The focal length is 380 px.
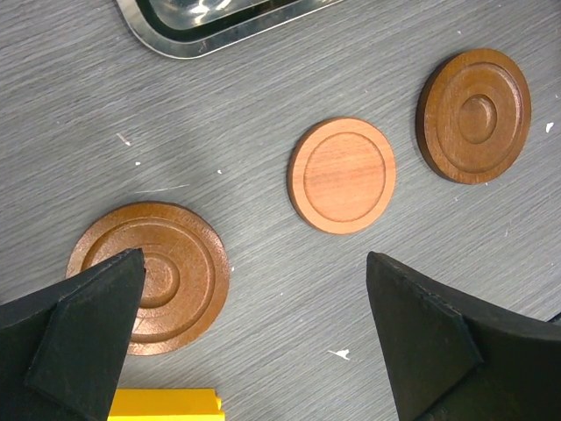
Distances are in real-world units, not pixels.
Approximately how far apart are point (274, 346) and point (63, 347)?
0.238 meters

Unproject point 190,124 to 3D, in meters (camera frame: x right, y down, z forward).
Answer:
(-0.062, -0.059, 0.257)

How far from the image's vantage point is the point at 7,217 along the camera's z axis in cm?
22.9

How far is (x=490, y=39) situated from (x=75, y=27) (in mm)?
317

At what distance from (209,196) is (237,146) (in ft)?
0.135

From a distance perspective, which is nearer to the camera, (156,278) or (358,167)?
(156,278)

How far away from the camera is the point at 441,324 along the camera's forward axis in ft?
0.294

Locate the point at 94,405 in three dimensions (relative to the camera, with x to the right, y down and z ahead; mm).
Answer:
(-53, 55, 103)

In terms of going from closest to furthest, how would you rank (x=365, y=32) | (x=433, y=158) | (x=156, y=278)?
(x=156, y=278) → (x=365, y=32) → (x=433, y=158)

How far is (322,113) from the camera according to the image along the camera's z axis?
286mm

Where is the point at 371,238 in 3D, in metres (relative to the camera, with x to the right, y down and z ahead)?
(0.075, 0.023, 0.318)

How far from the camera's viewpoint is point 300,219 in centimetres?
29.5

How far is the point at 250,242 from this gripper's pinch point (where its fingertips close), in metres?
0.137

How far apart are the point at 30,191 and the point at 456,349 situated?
0.250 metres

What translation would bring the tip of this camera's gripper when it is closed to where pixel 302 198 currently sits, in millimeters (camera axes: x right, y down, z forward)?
(27, -28, 136)

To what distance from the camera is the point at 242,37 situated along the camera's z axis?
253 mm

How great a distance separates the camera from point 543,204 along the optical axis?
0.373 metres

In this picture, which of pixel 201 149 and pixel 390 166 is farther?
pixel 390 166

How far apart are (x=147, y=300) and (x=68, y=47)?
0.565 feet

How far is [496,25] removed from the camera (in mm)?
322

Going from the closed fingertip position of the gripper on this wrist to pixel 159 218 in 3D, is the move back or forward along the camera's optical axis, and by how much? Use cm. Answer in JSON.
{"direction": "forward", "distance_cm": 10.4}

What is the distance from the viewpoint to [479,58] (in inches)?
12.17

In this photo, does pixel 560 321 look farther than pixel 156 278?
Yes

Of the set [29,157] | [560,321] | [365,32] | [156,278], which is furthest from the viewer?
[560,321]

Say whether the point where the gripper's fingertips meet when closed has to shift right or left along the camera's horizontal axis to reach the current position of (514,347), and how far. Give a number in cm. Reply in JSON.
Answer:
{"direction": "right", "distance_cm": 5.0}

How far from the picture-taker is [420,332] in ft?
0.332

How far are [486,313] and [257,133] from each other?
0.696 feet
